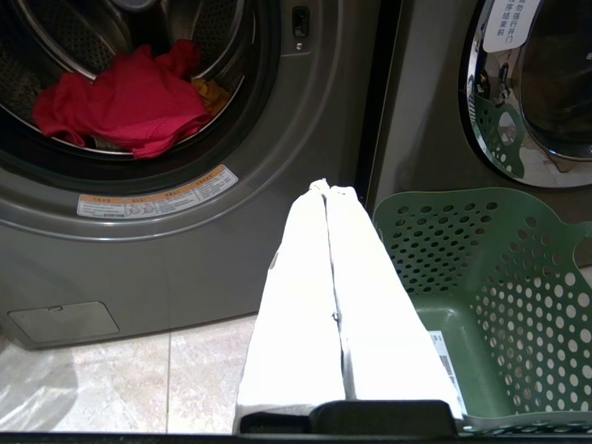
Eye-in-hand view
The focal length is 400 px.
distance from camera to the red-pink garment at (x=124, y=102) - 61.5 cm
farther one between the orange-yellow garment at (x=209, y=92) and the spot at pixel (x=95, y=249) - The orange-yellow garment at (x=209, y=92)
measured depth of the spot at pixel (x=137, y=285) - 68.1 cm
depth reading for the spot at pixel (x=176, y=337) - 80.2 cm
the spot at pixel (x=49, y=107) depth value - 60.1 cm
